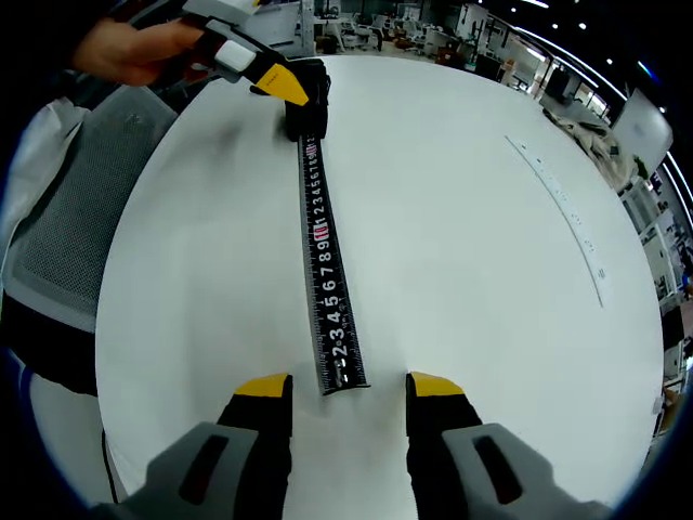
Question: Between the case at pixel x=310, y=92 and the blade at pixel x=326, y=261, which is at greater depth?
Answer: case

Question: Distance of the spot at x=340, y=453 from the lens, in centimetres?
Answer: 10.5

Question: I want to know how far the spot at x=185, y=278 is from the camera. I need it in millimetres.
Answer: 148

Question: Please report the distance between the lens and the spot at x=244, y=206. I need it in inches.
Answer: 7.0

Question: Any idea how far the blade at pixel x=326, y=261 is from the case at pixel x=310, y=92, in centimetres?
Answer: 16.5

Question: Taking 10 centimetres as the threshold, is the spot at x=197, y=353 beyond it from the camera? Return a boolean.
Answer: true

